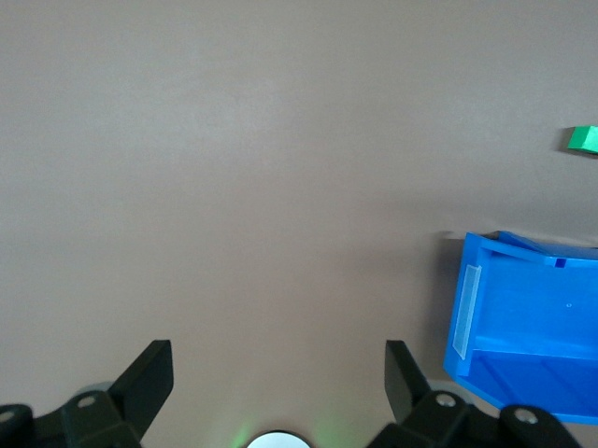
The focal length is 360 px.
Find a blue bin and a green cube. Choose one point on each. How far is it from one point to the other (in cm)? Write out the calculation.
Blue bin: at (521, 345), depth ≈ 64.6 cm
Green cube: at (580, 139), depth ≈ 55.6 cm
Difference in the image plane ≈ 35.2 cm
Depth difference = 64.6 - 55.6 = 9.0 cm
Distance = √(difference in the image plane² + depth difference²) = √(35.2² + 9.0²) = 36.3 cm
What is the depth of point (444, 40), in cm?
55.3
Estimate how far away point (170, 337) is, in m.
0.680
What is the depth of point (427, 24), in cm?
55.0
